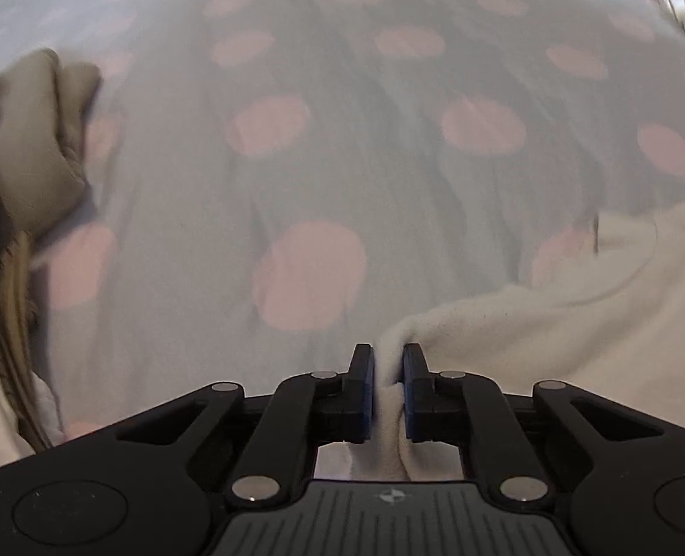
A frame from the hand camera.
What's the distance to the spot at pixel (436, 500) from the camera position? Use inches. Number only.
2.4

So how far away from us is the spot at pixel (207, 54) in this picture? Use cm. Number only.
44.7

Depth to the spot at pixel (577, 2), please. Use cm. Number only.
50.0

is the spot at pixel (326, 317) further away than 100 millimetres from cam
Yes.

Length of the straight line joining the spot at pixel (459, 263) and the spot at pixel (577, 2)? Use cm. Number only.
51.2

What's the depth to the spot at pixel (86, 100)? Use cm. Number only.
40.4

